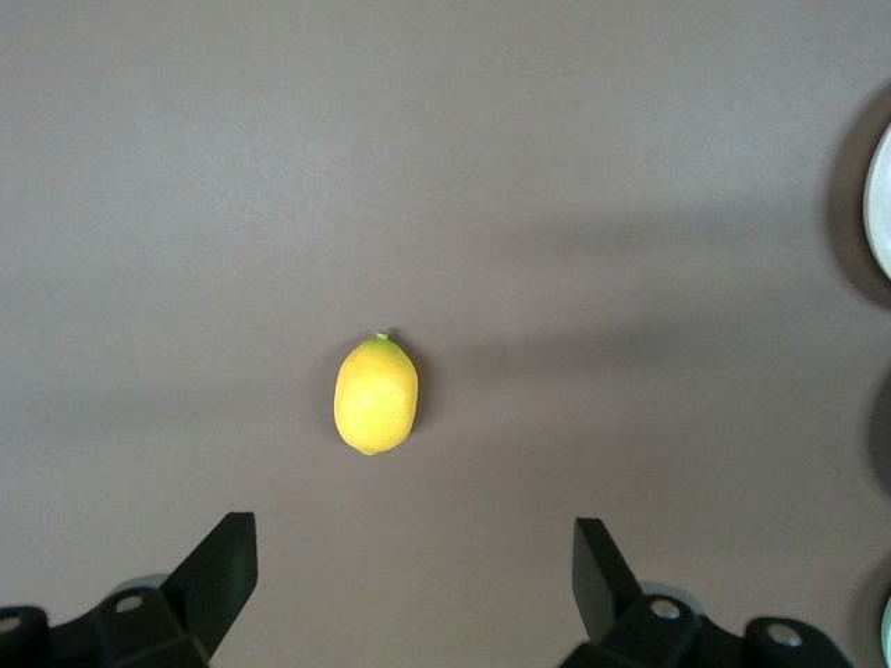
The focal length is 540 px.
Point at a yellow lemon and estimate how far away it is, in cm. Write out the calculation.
Pixel: (377, 395)
Edges: (368, 454), (385, 331)
Span in the image = √((385 − 368)² + (454 − 331)²) = 124 px
True span ≈ 9.3 cm
Depth = focal length × true span / span in the image = 540 × 9.3 / 124 = 40.5 cm
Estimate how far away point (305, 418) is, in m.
0.449
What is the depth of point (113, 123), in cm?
39.1
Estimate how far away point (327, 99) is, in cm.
38.9
